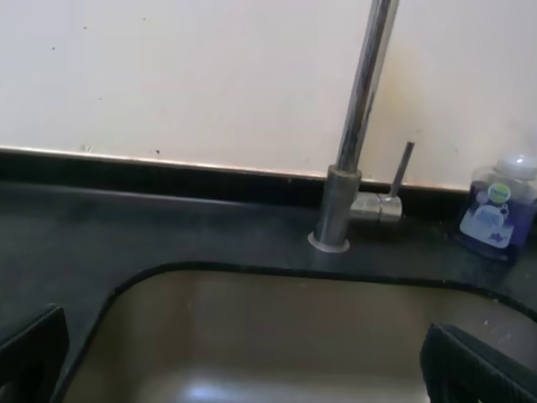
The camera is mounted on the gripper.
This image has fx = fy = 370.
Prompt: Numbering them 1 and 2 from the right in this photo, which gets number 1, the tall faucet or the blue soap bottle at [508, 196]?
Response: The blue soap bottle.

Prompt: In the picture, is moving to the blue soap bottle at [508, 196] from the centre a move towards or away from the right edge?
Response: Towards.

